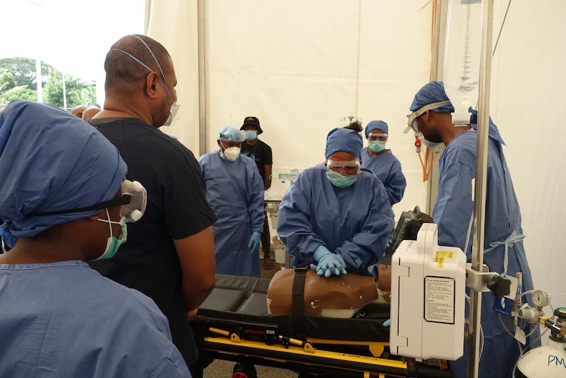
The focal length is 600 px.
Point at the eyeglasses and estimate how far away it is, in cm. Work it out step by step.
Pixel: (344, 167)
Edges: (326, 165), (359, 168)
Span in the image = sqrt((359 - 326)^2 + (168 - 165)^2) = 33 px
Physical span: about 16.2 cm
Distance = focal length * physical span / span in the image = 600 * 16.2 / 33 = 294.5 cm
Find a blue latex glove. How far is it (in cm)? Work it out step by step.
Pixel: (328, 262)
Edges: (313, 256), (345, 271)
Span in the image = sqrt((345 - 313)^2 + (271 - 256)^2) = 35 px
Physical span: about 16.0 cm
Distance = focal length * physical span / span in the image = 600 * 16.0 / 35 = 274.3 cm
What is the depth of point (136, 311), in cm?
147.9
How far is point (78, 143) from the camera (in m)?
1.499
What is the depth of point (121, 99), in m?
2.064
